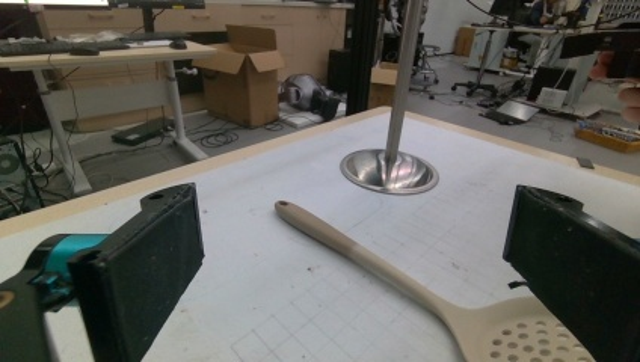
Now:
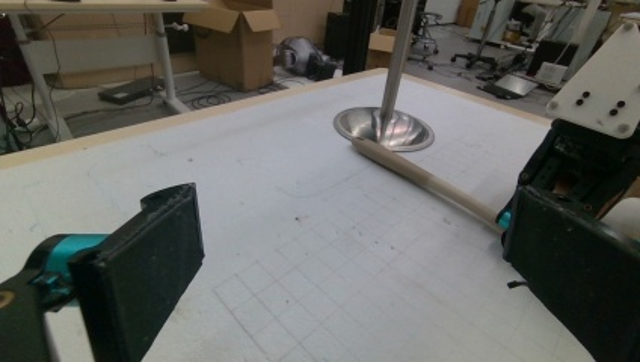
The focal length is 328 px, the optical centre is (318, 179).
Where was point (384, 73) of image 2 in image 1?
[386, 112]
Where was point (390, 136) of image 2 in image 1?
[395, 179]
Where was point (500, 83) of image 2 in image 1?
[501, 109]
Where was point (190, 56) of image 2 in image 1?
[199, 96]
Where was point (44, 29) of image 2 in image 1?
[63, 80]
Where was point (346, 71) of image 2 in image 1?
[349, 107]
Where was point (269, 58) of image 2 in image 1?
[274, 95]
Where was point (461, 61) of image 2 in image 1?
[461, 89]
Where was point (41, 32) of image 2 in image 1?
[61, 83]
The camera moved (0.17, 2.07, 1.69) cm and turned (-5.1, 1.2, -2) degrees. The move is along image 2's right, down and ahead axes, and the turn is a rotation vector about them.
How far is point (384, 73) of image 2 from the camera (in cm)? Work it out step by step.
Match in image 1: (386, 112)
Lens distortion: small
With the camera's turn undone = (386, 112) rotated by (5.1, -1.2, 2) degrees = (383, 84)
Shift in y = 84 - 73 = 11 px
Pixels from centre = 84 - 179 = -95 px
Depth = (focal length * move down - pixels from centre * move ahead) / shift = (328 * 2.07 - (-95) * 1.69) / 11 = (678.96 - (-160.55)) / 11 = 839.51 / 11 = 76.3 cm
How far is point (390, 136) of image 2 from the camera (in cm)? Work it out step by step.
Match in image 1: (395, 179)
Lens distortion: small
With the camera's turn undone = (395, 179) rotated by (5.1, -1.2, 2) degrees = (389, 152)
Shift in y = 152 - 136 = 16 px
Pixels from centre = 152 - 179 = -27 px
Depth = (focal length * move down - pixels from centre * move ahead) / shift = (328 * 2.07 - (-27) * 1.69) / 16 = (678.96 - (-45.63)) / 16 = 724.59 / 16 = 45.3 cm
